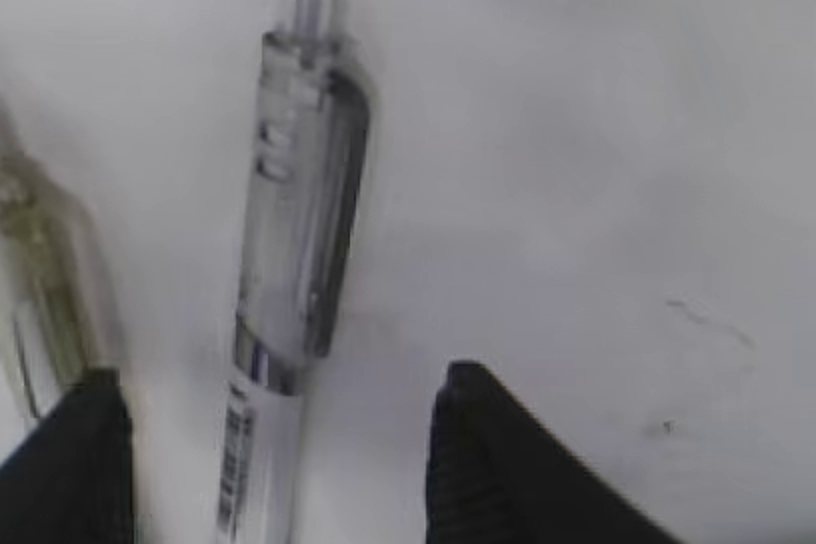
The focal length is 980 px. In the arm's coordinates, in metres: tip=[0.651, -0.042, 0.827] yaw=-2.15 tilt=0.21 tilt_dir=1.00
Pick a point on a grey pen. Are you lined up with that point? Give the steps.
Grey pen: pixel (285, 407)
Going straight down, the gripper lands at: (305, 295)
Gap right in the image ~ -0.002 m
Gap up in the image ~ -0.018 m
Image right, in the arm's axes = (cos(yaw), sin(yaw)) = (cos(-2.15), sin(-2.15)) = (-0.547, -0.837)
Image up, in the arm's axes = (-sin(yaw), cos(yaw)) = (0.837, -0.547)
Move = gap right * image right + gap up * image up = -0.002 * (-0.547, -0.837) + (-0.018) * (0.837, -0.547) = (-0.014, 0.012) m
Goal = tip + move = (0.651, -0.042) + (-0.014, 0.012) = (0.637, -0.030) m
Distance to move = sqrt((-0.014)**2 + 0.012**2) = 0.018 m
Lined up (within 0.02 m)? 0.018 < 0.02, so yes
